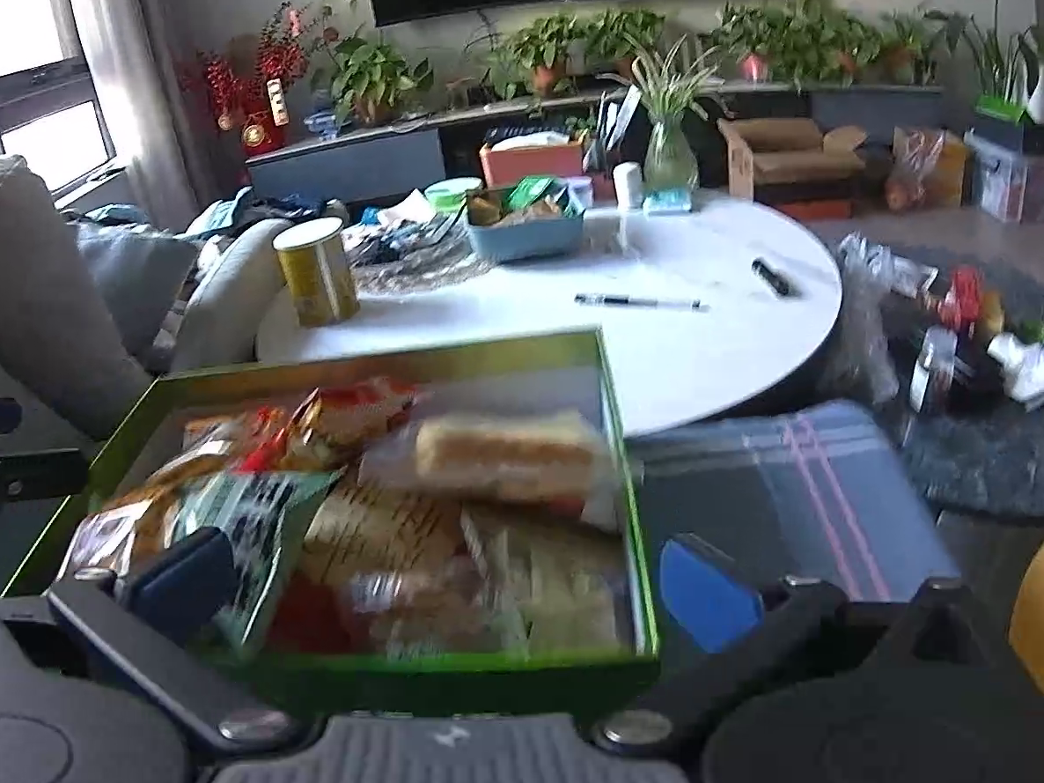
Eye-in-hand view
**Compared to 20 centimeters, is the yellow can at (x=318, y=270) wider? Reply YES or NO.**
NO

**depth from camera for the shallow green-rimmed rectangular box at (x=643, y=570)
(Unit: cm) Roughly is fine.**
~21 centimeters

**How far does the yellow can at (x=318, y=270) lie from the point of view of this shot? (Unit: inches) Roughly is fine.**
~31 inches

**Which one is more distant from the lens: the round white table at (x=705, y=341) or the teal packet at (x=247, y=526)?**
the round white table

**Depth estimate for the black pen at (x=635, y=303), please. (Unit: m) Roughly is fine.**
~0.71 meters

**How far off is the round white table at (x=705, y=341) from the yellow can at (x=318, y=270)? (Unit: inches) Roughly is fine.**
~18 inches

